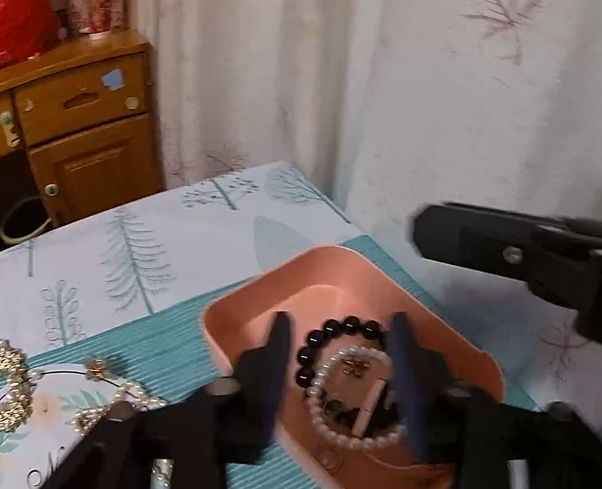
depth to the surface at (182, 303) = 10.6 inches
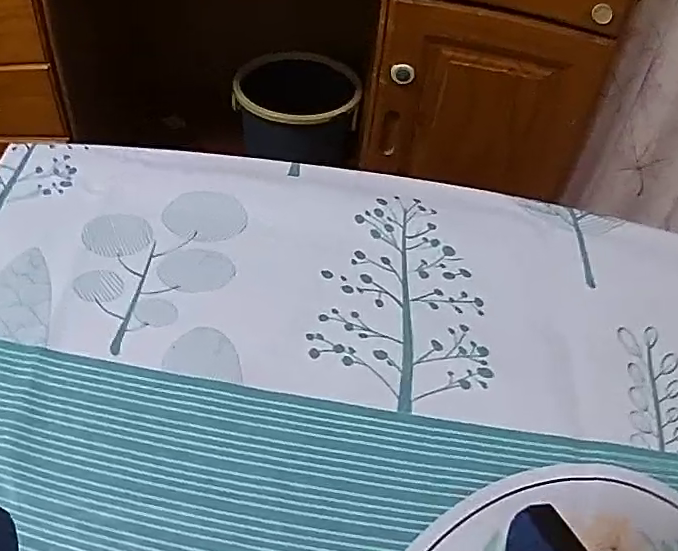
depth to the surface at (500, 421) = 10.2 inches
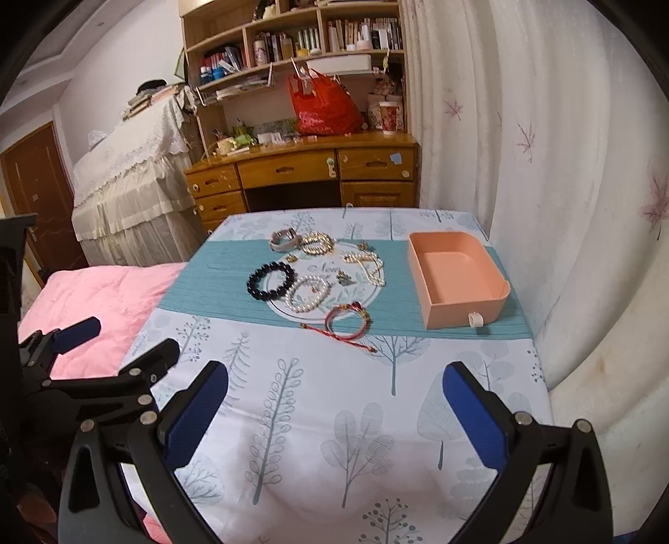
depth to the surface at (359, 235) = 20.7 inches
